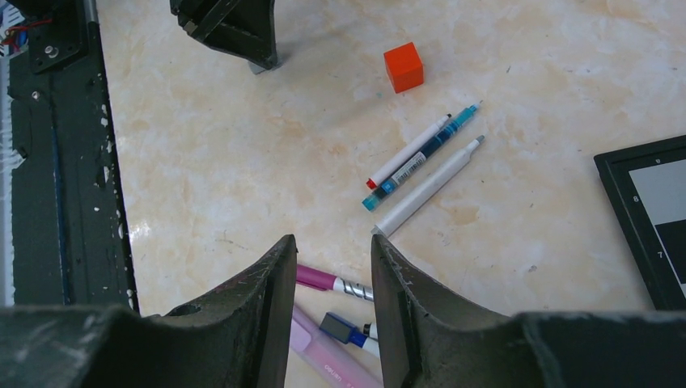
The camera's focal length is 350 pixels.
the small purple pen cap at (311, 276) horizontal side vs hand: Left.
tool tip to the small purple pen cap at (311, 276) along axis: 4.2cm.
